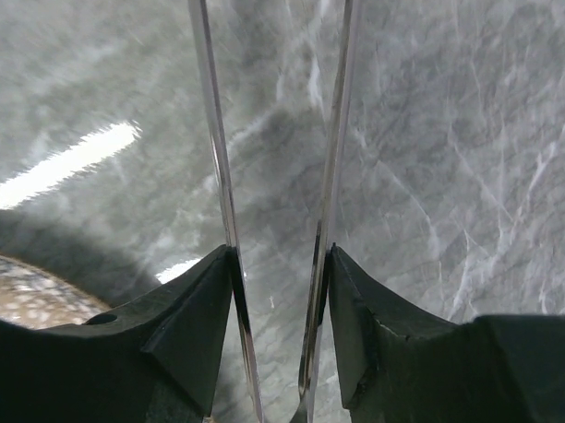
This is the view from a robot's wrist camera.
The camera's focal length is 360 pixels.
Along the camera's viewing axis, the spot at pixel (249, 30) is 15 centimeters out.
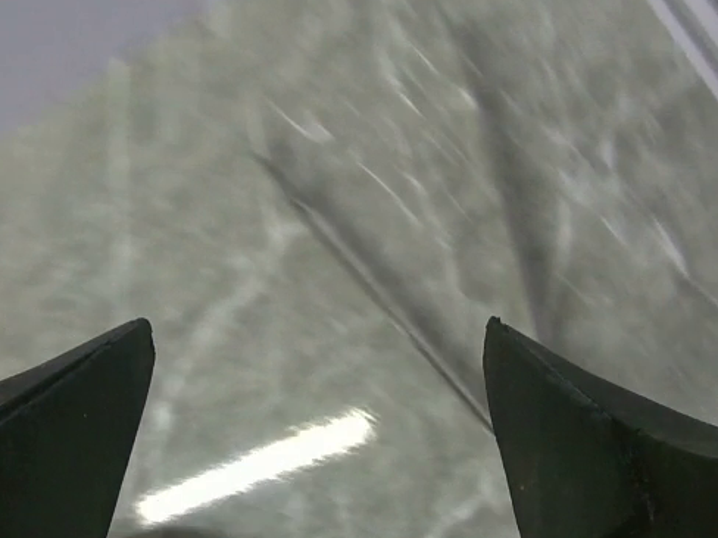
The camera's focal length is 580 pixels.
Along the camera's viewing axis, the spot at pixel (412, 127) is 37 centimeters out.
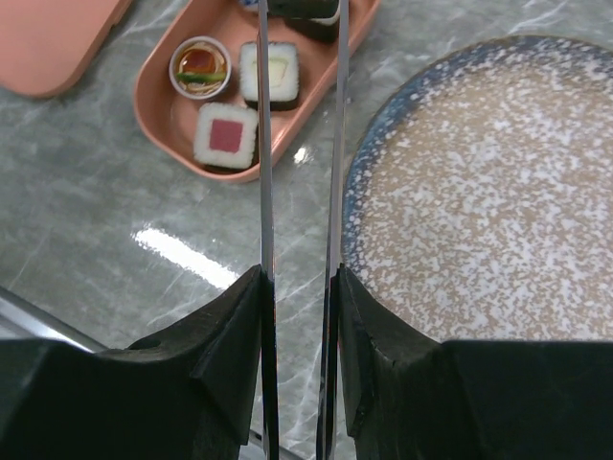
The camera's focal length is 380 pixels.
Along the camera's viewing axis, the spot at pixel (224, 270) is 28 centimeters out.
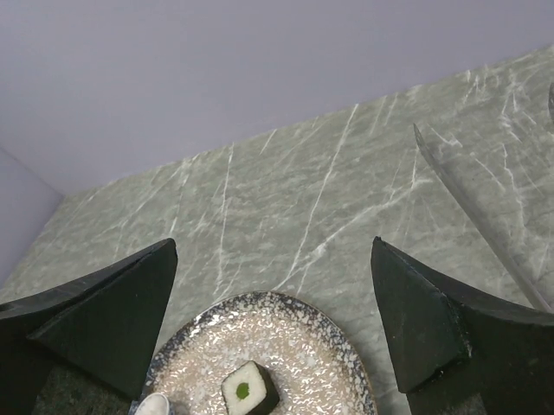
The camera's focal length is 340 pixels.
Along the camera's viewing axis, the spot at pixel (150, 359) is 12 centimeters out.
